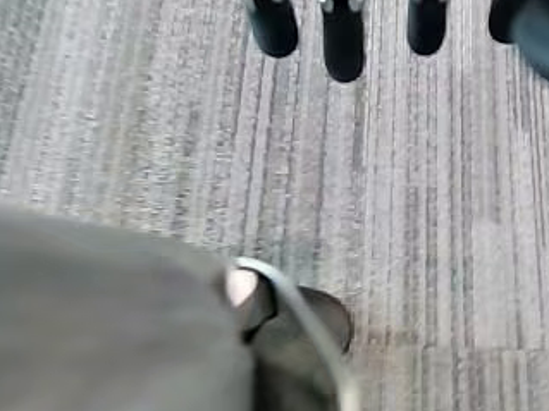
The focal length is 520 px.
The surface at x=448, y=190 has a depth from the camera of 44.8 centimeters.
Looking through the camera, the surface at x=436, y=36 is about 15.6 centimeters away.
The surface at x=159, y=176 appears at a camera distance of 43.1 centimeters.
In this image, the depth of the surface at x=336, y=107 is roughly 45.5 centimeters.
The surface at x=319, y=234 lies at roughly 43.1 centimeters from the camera.
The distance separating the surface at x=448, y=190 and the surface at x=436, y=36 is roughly 31.4 centimeters.
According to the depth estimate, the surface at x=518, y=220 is 44.8 centimeters from the camera.
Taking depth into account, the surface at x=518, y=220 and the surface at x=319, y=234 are 18.7 centimeters apart.
